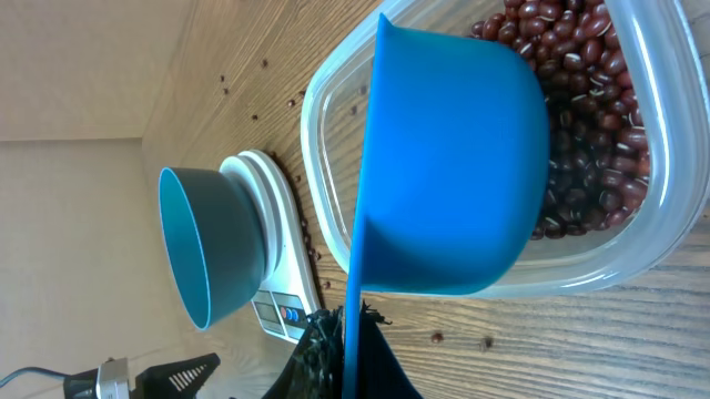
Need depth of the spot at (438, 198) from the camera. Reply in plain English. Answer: Judging by eye, the spot at (438, 198) is 9.5cm from the camera.
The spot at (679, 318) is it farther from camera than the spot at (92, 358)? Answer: no
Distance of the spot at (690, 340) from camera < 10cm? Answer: no
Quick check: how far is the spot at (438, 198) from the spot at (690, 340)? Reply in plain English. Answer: A string stretched from the spot at (438, 198) to the spot at (690, 340) would measure 13.3cm.
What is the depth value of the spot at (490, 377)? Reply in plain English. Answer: Relative to the camera, the spot at (490, 377) sits at a depth of 21.8cm.
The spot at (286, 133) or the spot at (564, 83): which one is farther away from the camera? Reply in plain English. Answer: Between the spot at (564, 83) and the spot at (286, 133), the one that lies farther from the camera is the spot at (286, 133).
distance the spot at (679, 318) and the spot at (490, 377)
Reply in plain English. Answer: The distance of the spot at (679, 318) from the spot at (490, 377) is about 10.8cm.
